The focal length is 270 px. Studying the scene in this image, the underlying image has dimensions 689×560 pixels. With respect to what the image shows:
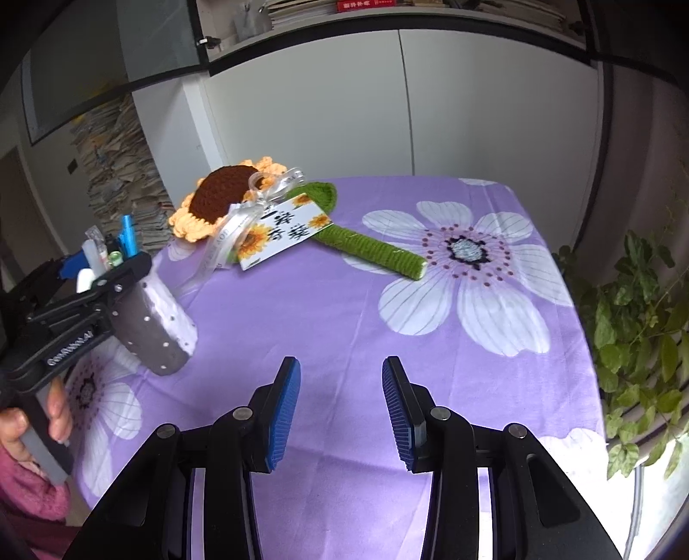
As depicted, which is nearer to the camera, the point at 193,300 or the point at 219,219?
the point at 193,300

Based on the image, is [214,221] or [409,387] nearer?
[409,387]

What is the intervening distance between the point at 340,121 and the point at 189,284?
0.508 metres

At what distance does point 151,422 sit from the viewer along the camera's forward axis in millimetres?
169

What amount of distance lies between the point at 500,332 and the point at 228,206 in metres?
0.363

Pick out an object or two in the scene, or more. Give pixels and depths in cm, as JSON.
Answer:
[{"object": "grey dotted fabric pen cup", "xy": [161, 327], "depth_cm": 18.6}]

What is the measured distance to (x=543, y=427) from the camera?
0.407ft

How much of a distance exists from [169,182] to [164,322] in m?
0.751

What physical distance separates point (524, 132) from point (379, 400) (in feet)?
2.197

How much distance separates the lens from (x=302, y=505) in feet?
0.401

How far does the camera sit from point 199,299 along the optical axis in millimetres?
274

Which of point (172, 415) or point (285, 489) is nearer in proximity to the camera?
point (285, 489)

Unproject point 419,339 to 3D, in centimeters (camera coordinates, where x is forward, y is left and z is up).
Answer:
(19.7, -5.9, -3.5)

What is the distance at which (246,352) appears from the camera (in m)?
0.213

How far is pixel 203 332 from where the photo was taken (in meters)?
0.236

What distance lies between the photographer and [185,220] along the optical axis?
0.345m

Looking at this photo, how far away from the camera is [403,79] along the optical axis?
1.419ft

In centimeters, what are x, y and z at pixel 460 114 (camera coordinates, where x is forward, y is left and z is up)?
(46.1, -26.9, 41.1)
